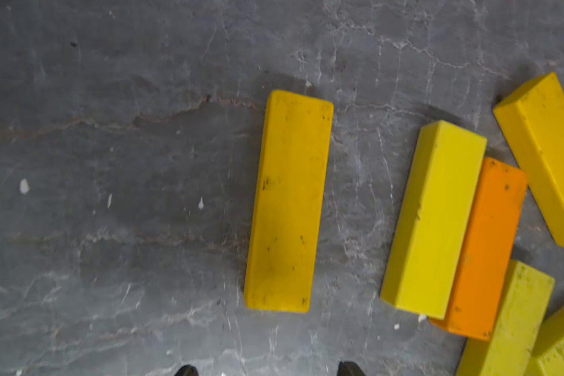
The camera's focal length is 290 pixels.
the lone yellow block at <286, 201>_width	30 millimeters.
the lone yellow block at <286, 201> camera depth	127 millimeters.
